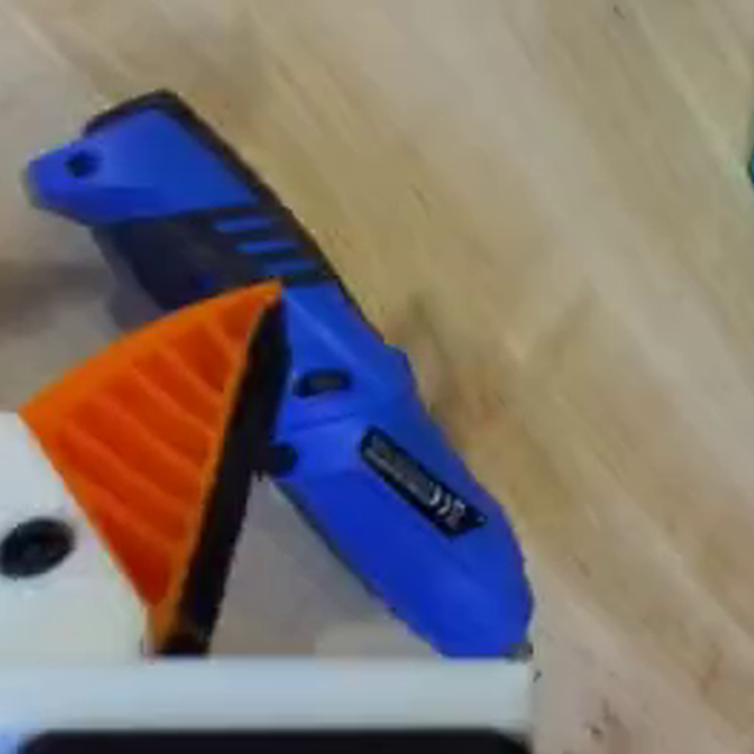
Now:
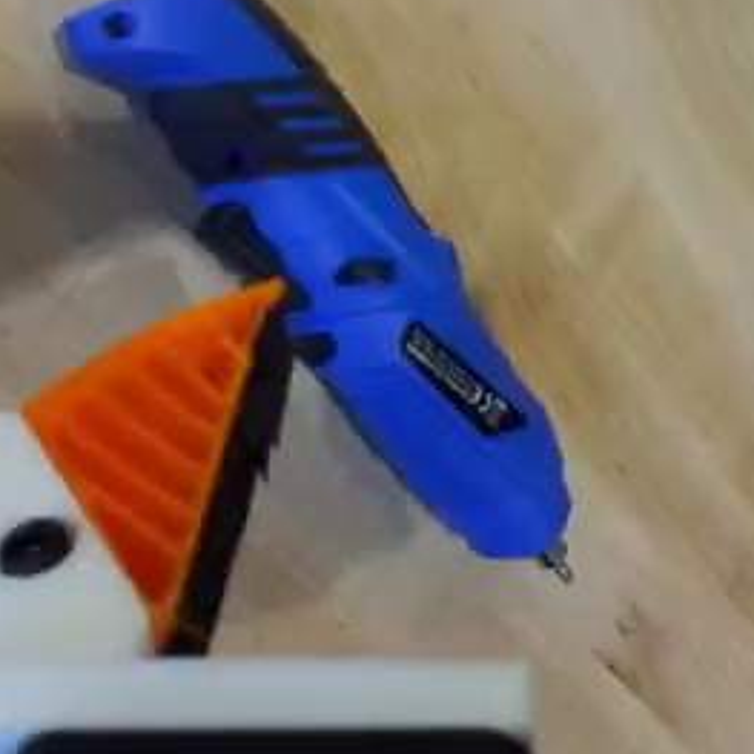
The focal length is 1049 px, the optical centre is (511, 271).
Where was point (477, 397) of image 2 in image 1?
[436, 498]
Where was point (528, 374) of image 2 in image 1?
[486, 476]
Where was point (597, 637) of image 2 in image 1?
[569, 740]
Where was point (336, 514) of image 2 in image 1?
[301, 626]
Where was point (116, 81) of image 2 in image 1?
[81, 216]
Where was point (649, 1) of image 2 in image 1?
[587, 117]
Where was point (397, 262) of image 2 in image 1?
[353, 373]
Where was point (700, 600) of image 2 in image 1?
[673, 699]
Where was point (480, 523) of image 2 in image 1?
[444, 623]
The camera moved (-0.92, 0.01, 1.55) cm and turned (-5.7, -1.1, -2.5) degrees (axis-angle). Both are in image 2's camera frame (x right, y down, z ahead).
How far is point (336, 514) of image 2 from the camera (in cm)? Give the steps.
In image 1: (301, 626)
Lens distortion: small
With the camera's turn undone = (301, 626) rotated by (5.7, 1.1, 2.5) degrees = (315, 503)
Parallax in x = 315 - 336 = -21 px
Pixels from centre = 315 - 511 = -196 px
Depth = (focal length * move right - pixels from centre * move ahead) / parallax = (1049 * (-0.92) - (-196) * 1.55) / (-21) = (-965.08 - (-303.8)) / (-21) = -661.28 / (-21) = 31.5 cm
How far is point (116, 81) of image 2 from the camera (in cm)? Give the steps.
In image 1: (81, 216)
Lens distortion: small
With the camera's turn undone = (81, 216) rotated by (5.7, 1.1, 2.5) degrees = (105, 93)
Parallax in y = 93 - 81 = 12 px
Pixels from centre = 93 - 271 = -178 px
Depth = (focal length * move down - pixels from centre * move ahead) / parallax = (1049 * 0.01 - (-178) * 1.55) / 12 = (10.49 - (-275.9)) / 12 = 286.39 / 12 = 23.9 cm
